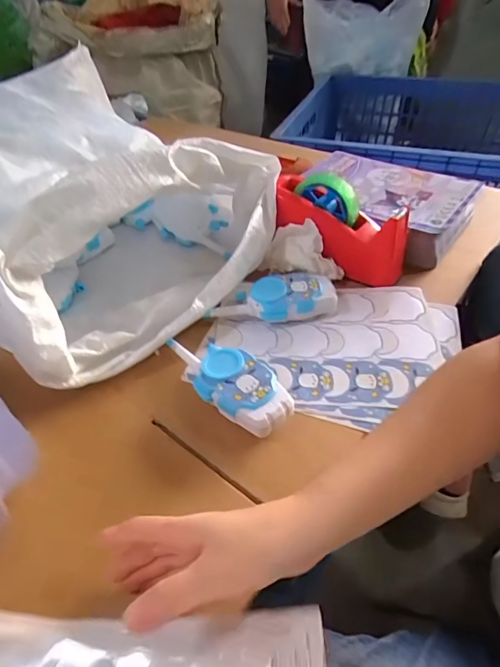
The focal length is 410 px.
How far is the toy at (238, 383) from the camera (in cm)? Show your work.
Edges: (170, 339), (279, 422)
Physical size ≈ 14.6 cm
Size in pixels = sqrt((279 - 170)^2 + (422 - 339)^2) = 137 px
Distance from the camera = focal length * physical size / size in pixels = 410 * 14.6 / 137 = 43.7 cm
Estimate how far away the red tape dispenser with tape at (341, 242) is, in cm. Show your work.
Edges: (276, 211), (405, 254)
Physical size ≈ 18.0 cm
Size in pixels = sqrt((405 - 276)^2 + (254 - 211)^2) = 136 px
Distance from the camera = focal length * physical size / size in pixels = 410 * 18.0 / 136 = 54.3 cm
